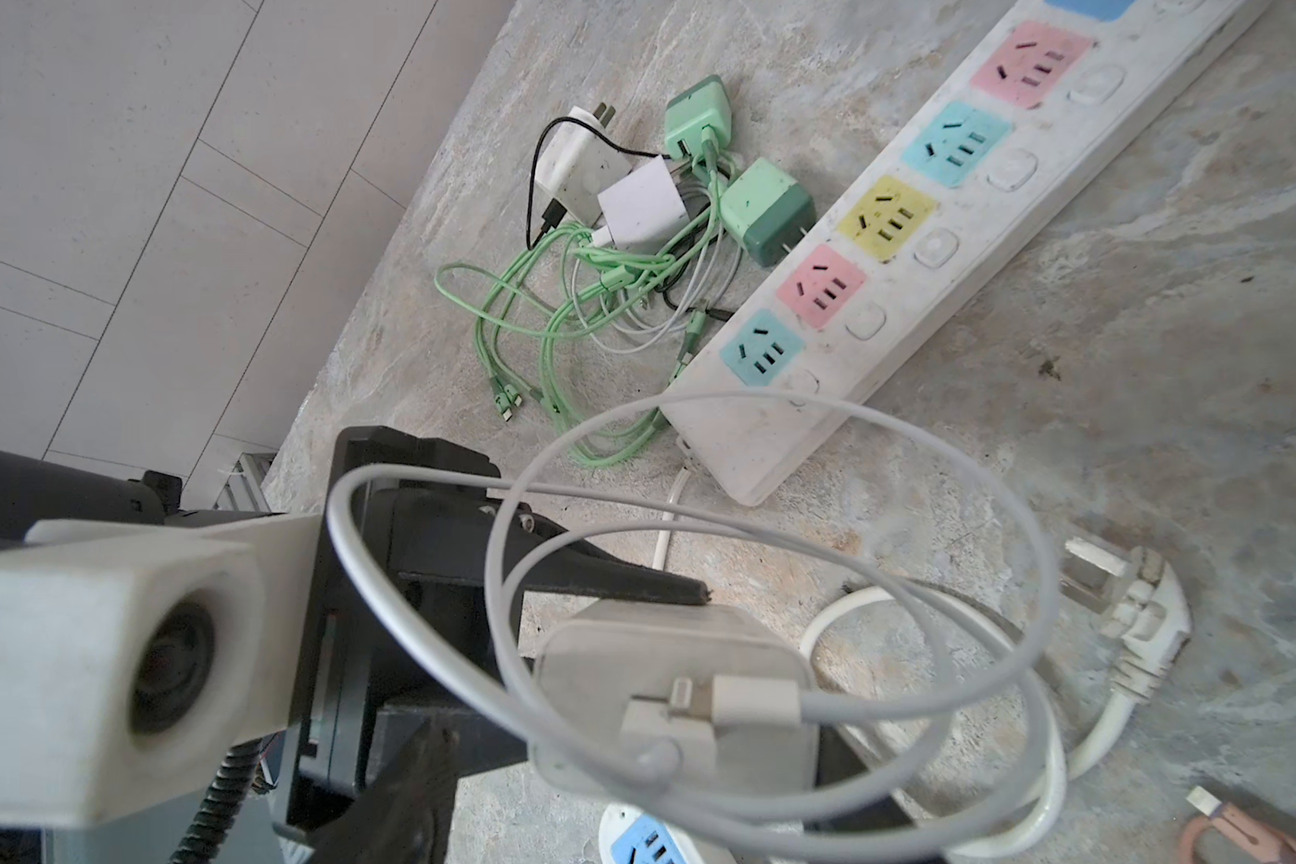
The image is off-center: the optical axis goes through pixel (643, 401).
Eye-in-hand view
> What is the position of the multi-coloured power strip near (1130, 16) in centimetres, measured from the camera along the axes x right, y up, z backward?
[21.7, 17.3, -22.7]
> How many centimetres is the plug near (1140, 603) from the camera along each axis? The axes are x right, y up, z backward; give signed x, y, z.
[18.0, -5.0, -18.3]
